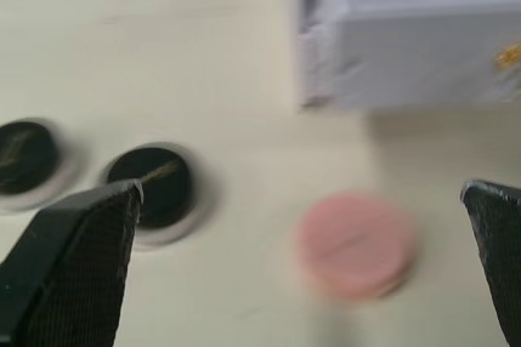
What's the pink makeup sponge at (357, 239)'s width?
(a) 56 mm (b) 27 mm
(a) 56 mm
